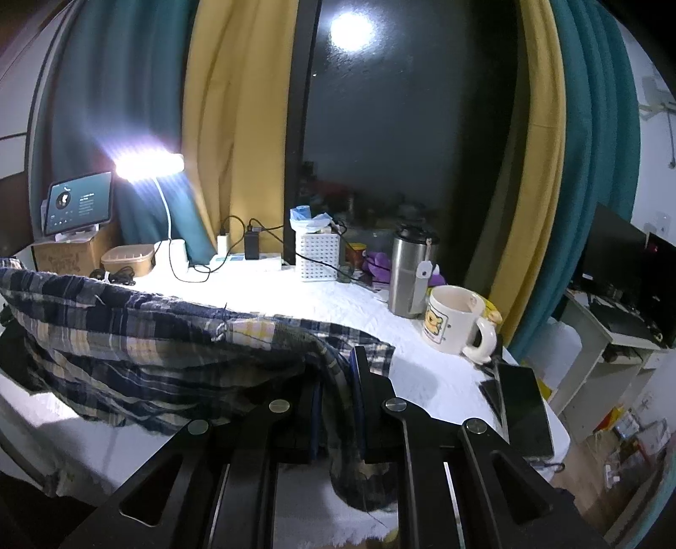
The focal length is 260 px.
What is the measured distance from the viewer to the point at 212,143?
0.50 metres

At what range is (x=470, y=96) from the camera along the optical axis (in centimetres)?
53.4

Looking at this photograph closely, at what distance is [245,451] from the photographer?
2.14 inches

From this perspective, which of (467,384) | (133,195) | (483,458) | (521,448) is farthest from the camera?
(133,195)

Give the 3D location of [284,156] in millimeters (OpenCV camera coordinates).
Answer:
(-120, -310, 545)

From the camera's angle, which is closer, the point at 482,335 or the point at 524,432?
the point at 524,432

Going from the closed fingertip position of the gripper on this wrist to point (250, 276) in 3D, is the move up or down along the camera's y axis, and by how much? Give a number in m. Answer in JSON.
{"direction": "up", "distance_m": 0.067}

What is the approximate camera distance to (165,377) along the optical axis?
10.8 cm

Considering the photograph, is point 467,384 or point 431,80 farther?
point 431,80

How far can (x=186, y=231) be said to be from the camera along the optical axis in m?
0.59

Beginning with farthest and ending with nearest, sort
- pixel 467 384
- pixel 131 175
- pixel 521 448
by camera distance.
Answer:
pixel 131 175
pixel 467 384
pixel 521 448

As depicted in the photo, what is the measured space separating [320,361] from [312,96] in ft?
2.21

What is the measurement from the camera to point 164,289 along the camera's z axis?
1.695 ft

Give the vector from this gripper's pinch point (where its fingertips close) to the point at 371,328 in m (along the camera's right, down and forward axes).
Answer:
(0.062, 0.033, 0.330)

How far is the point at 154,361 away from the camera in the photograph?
0.11 metres

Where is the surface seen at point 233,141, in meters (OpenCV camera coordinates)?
(-0.251, -0.361, 0.526)

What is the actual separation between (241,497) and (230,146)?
26.84 inches

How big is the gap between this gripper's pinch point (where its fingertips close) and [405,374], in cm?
26.3

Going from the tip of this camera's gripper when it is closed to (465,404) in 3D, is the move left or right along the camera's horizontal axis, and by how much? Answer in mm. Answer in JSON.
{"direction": "right", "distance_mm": 176}

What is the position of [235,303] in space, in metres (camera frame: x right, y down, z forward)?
(-0.204, 0.029, 0.502)

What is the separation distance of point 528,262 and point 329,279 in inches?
21.09

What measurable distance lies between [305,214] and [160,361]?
50.4 centimetres

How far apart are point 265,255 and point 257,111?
1.231ft

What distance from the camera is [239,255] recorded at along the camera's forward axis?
66.1 cm

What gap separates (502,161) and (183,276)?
96.0cm

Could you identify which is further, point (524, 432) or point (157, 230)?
point (157, 230)

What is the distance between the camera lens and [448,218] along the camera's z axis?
70.9 centimetres
